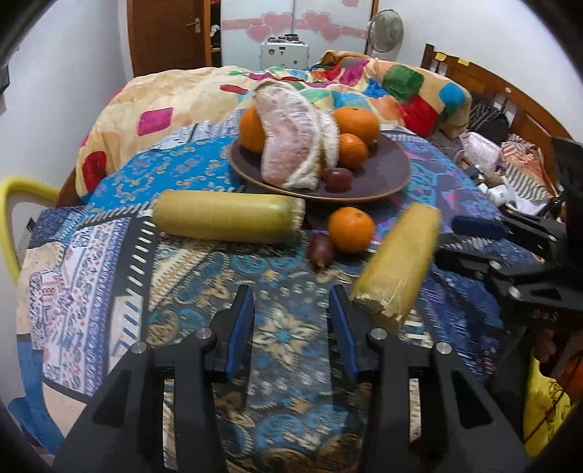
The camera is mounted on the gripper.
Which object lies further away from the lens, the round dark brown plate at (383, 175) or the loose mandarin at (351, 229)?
Probably the round dark brown plate.
